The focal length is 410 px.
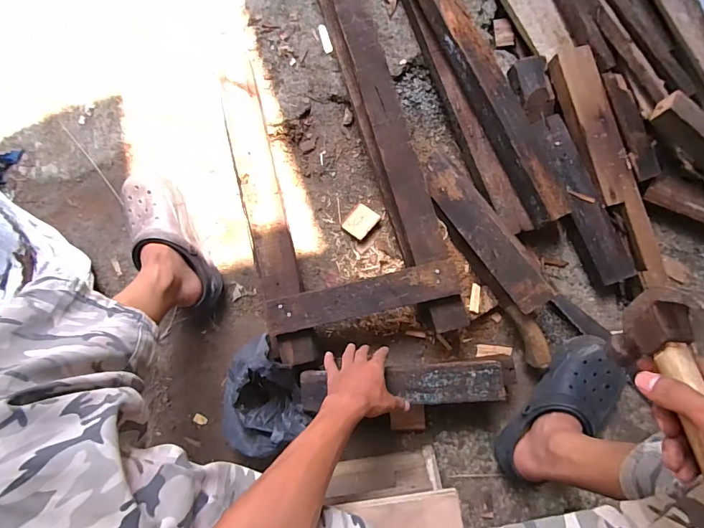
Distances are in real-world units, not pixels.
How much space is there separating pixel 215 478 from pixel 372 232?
0.502 metres

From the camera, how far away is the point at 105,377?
1.351 ft

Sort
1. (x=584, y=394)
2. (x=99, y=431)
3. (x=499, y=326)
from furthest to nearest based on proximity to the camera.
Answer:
(x=499, y=326)
(x=584, y=394)
(x=99, y=431)

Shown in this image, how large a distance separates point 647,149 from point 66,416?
2.895 ft

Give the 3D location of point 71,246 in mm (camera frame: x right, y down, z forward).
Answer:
(-553, -35, 812)

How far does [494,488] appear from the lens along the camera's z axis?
721 mm

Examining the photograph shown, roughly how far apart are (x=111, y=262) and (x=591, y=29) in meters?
0.996

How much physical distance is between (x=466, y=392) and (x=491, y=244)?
24.7 cm

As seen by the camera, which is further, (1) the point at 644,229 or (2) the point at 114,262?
(2) the point at 114,262

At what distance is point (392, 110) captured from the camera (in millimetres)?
711

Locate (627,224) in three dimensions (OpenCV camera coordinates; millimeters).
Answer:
(478, -69, 713)

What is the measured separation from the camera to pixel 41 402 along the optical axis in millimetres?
335

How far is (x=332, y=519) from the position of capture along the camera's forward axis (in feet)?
1.433

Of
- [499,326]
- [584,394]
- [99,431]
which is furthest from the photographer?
[499,326]

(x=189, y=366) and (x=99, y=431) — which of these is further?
(x=189, y=366)

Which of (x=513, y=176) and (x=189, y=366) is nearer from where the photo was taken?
(x=513, y=176)

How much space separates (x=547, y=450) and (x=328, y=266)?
1.537 ft

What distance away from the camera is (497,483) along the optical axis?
2.370 ft

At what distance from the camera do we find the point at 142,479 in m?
0.355

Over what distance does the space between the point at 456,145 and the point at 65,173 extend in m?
0.791

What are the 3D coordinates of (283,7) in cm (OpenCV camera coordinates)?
(-14.2, -52.8, 84.6)

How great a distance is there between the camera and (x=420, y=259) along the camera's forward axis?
69.4 cm

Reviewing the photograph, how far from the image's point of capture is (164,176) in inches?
30.32
